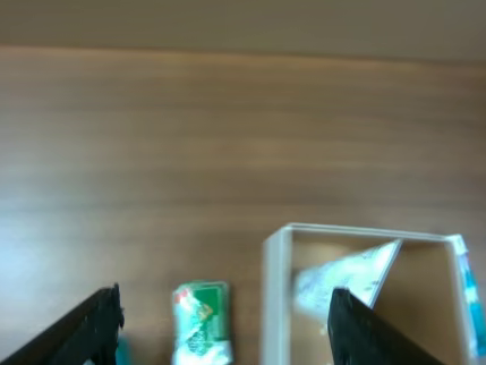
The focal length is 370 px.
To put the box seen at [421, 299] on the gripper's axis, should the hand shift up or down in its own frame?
down
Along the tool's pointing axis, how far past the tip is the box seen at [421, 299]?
25.5 centimeters
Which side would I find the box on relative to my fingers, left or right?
right
